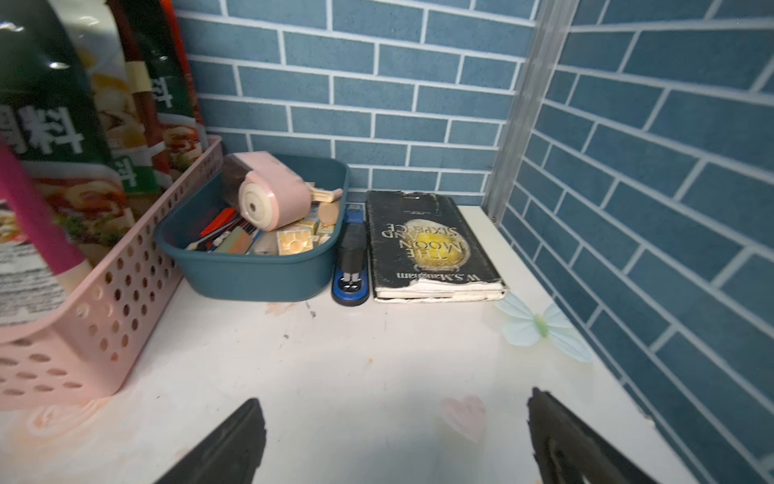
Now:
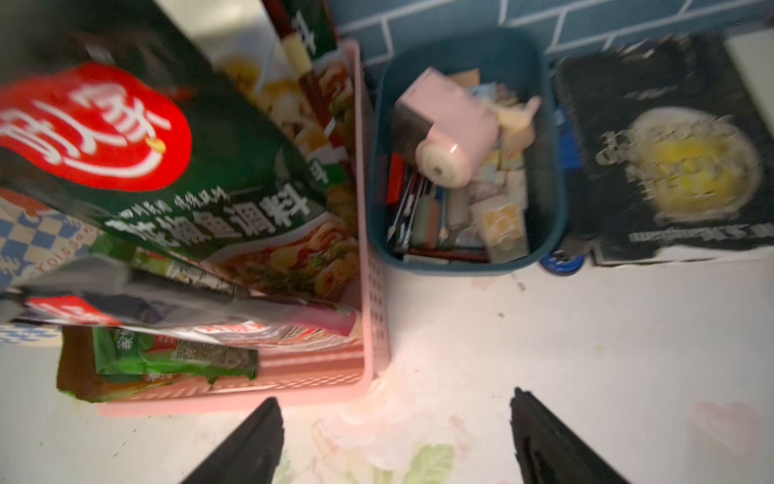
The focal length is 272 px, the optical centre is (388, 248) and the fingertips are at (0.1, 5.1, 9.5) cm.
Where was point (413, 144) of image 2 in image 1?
[238, 191]
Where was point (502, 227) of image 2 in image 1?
[295, 247]
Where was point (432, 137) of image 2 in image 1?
[251, 178]
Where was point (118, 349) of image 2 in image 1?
out of view
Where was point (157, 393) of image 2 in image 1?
out of view
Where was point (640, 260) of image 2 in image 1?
[401, 288]
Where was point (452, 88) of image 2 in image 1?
[278, 163]
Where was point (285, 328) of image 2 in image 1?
out of view
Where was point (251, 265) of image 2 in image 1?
out of view
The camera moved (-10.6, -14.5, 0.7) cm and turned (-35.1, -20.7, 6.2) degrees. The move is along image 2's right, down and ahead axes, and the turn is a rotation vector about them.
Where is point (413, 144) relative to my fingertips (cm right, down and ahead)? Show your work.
Same point in image 1: (238, 191)
Lens distortion: small
With the camera's turn undone = (238, 191) rotated by (35.1, 20.7, -6.2) degrees = (305, 5)
Shift in y = 5 - 144 = -139 px
Pixels from centre = 5 - 248 = -243 px
Depth = (focal length · move down - pixels from centre · move ahead) / shift = (272 · (-14.5) - (-243) · 0.7) / (-139) = (-3944 - (-170.1)) / (-139) = -3773.9 / (-139) = 27.2 cm
Right of the camera ≈ 2.4 cm
Down from the camera ≈ -9.6 cm
Offset = (right, down, depth) - fingertips = (2.4, -9.6, 27.2) - (0.1, 5.1, 9.5) = (2.3, -14.7, 17.7) cm
Would closing now pinch that exact spot? no
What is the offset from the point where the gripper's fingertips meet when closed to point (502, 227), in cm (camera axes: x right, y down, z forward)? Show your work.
Same point in image 1: (295, 247)
Lens distortion: small
With the camera's turn undone = (295, 247) rotated by (35.1, 20.7, -6.2) degrees = (382, 67)
Shift in y = 67 - 227 = -160 px
Pixels from centre = 67 - 248 = -181 px
Depth = (focal length · move down - pixels from centre · move ahead) / shift = (272 · (-14.5) - (-181) · 0.7) / (-160) = (-3944 - (-126.7)) / (-160) = -3817.3 / (-160) = 23.9 cm
Right of the camera = (x - centre x) · depth / focal length = (502 - 388) · 23.9 / 272 = 10.0 cm
Down from the camera = (y - centre y) · depth / focal length = (227 - 248) · 23.9 / 272 = -1.8 cm
Offset = (right, down, depth) - fingertips = (10.0, -1.8, 23.9) - (0.1, 5.1, 9.5) = (9.9, -6.9, 14.4) cm
Would closing now pinch that exact spot? no
